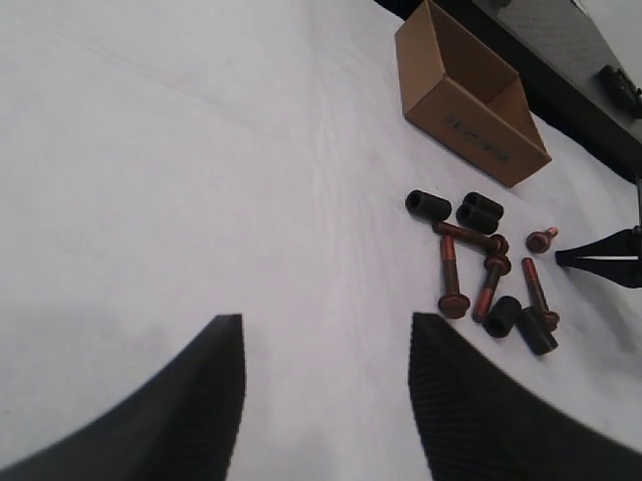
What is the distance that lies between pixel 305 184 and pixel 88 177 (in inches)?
5.19

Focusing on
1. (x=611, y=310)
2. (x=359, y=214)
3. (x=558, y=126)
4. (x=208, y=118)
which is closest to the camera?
(x=208, y=118)

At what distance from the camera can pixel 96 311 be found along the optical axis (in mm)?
198

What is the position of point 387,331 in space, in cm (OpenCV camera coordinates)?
(3.9, 6.6, 29.2)

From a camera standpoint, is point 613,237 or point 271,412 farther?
point 613,237

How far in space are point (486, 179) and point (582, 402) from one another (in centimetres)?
21.5

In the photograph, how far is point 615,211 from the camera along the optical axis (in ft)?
2.286

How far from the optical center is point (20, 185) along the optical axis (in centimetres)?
20.7

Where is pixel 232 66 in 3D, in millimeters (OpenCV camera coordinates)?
(-61, -104, 339)

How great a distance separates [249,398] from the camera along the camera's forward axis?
216 millimetres

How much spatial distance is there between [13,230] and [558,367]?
14.73 inches

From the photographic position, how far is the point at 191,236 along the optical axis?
244 millimetres

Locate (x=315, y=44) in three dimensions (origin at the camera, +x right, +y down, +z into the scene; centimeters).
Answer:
(-0.5, -15.1, 42.8)

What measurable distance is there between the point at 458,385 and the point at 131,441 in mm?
52

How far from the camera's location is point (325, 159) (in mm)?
346

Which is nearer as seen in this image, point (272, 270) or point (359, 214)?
point (272, 270)

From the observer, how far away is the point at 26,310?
0.183 m

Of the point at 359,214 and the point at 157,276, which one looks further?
the point at 359,214

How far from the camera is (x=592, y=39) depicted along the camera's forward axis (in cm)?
101.3

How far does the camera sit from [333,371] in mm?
252

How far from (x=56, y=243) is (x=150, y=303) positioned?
0.045 metres

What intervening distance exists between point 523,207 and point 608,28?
33.47 inches

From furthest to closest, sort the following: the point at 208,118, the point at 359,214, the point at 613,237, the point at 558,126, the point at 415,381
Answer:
the point at 558,126 → the point at 613,237 → the point at 359,214 → the point at 208,118 → the point at 415,381
